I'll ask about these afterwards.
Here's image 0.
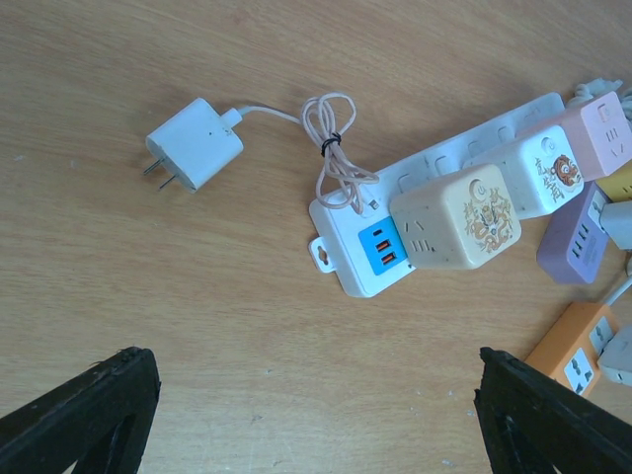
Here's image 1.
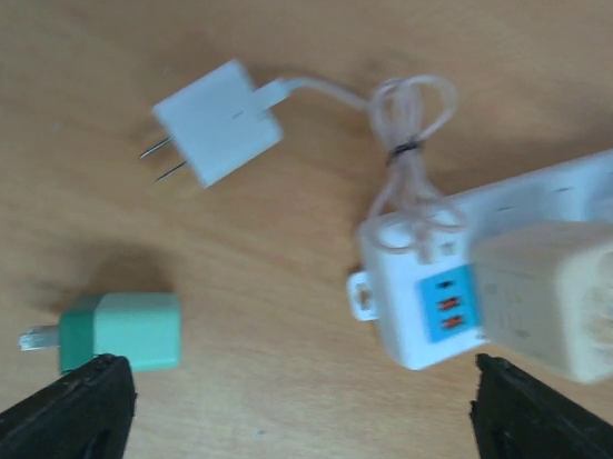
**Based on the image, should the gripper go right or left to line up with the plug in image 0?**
left

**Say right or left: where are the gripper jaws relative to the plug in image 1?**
right

